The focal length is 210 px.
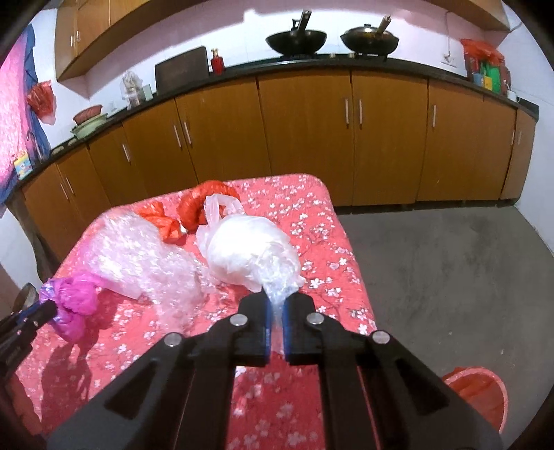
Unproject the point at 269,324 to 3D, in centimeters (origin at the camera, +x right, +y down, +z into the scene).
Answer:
(-0.2, 3.9, 7.8)

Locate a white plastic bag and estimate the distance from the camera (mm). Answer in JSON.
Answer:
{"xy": [249, 249], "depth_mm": 131}

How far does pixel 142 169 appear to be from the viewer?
98.6 centimetres

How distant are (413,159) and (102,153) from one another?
5.699 feet

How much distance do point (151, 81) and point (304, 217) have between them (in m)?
1.692

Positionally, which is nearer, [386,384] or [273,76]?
[386,384]

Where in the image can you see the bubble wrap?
(139, 256)

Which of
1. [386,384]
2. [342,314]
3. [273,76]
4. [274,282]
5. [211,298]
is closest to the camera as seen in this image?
[386,384]

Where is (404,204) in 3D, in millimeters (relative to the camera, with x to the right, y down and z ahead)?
(732, -123, 1042)

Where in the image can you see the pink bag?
(74, 297)

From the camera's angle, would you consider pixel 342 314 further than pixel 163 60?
No

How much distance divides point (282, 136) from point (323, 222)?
693 mm

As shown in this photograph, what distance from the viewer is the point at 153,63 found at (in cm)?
104.2

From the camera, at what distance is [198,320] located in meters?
0.179

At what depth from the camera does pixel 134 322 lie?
17.8 cm

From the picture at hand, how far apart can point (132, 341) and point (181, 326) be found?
0.071 m

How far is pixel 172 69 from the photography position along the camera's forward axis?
1.052 meters

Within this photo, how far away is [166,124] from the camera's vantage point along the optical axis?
83.1 cm

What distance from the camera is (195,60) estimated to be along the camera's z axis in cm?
102.6

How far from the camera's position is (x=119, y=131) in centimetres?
84.6

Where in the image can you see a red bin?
[477,391]
